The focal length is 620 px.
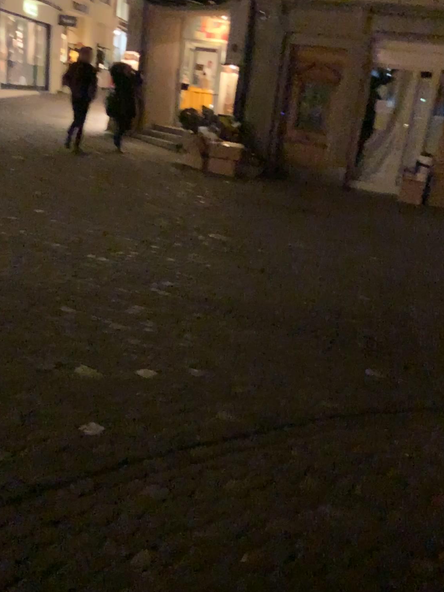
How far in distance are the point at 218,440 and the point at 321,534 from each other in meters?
0.69

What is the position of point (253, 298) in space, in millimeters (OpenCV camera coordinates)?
(241, 19, 4713)

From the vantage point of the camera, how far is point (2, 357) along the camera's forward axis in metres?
3.12

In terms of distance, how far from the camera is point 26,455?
93.5 inches

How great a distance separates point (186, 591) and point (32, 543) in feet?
1.67

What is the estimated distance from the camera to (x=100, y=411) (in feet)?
9.09

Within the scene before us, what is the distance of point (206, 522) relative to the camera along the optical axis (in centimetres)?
213

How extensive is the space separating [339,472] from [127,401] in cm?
101

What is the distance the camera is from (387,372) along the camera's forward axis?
3.72 metres

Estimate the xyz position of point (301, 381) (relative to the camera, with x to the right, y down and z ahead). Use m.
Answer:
(0.43, 0.47, 3.42)

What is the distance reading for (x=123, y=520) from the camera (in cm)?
209

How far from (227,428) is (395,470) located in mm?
743

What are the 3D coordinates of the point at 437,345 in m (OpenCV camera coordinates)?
(1.47, 0.34, 4.30)

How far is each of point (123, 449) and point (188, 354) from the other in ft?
3.50

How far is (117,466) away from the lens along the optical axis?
2.39 m

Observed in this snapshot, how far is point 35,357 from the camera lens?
10.4 ft

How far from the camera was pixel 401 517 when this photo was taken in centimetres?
230
